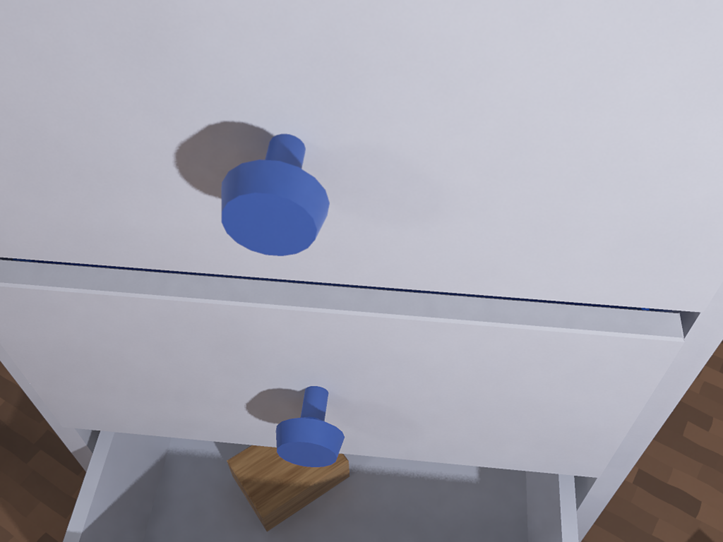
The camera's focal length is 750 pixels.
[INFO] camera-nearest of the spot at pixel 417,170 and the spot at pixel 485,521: spot at pixel 417,170
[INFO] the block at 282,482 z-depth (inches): 18.4
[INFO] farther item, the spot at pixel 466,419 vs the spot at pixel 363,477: spot at pixel 363,477
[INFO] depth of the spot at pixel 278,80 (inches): 7.3
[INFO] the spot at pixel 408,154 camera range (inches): 7.9
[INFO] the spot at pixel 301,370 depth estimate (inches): 11.8
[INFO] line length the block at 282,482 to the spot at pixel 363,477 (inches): 2.3
